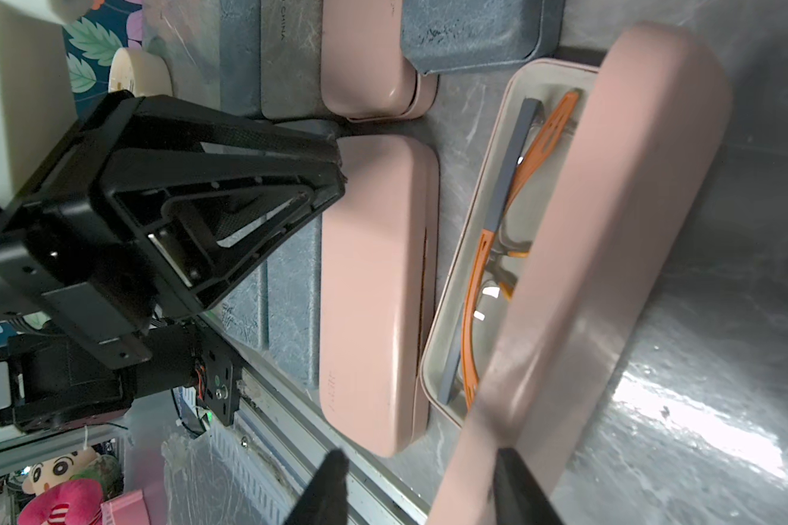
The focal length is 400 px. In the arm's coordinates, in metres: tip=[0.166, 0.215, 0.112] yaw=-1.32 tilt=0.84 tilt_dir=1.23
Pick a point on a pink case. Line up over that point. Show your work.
Pink case: pixel (377, 239)
Spot straight below the gripper: (461, 438)
Error right in the picture ≈ -0.090 m
Error up in the picture ≈ 0.050 m
Picture right, in the arm's axes = (cos(yaw), sin(yaw)) = (cos(-1.32), sin(-1.32)) = (0.248, -0.969)
Picture up, in the arm's axes = (-sin(yaw), cos(yaw)) = (0.969, 0.248)
Move = error right × picture right + error up × picture up = -0.090 × (0.248, -0.969) + 0.050 × (0.969, 0.248) = (0.026, 0.100) m
Goal = tip + move = (0.166, 0.215) + (0.026, 0.100) = (0.192, 0.315) m
Length of the move = √(0.026² + 0.100²) = 0.103 m
Lined up already (within 0.02 m)? 0.103 ≥ 0.02, so no
